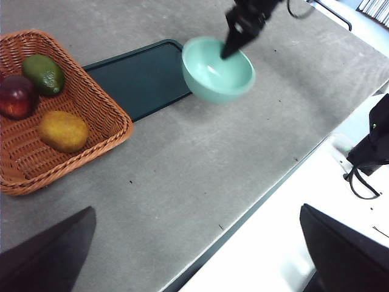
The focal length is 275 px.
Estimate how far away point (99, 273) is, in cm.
35.7
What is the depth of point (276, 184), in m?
0.504
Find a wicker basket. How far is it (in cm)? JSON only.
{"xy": [102, 115], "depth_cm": 45.2}
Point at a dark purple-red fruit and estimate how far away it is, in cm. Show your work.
Location: (15, 95)
Edge pixels: (19, 75), (19, 119)
Size in pixels = 119 − 75 = 44 px
True size ≈ 6.8 cm
Depth = focal length × true size ÷ size in pixels = 275 × 6.8 ÷ 44 = 42.5 cm
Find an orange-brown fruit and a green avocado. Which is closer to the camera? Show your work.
Orange-brown fruit: at (62, 130), depth ≈ 40.1 cm
Green avocado: at (43, 75), depth ≈ 44.8 cm
Compare the depths: 40.1 < 44.8
Answer: orange-brown fruit
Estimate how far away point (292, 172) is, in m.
0.531
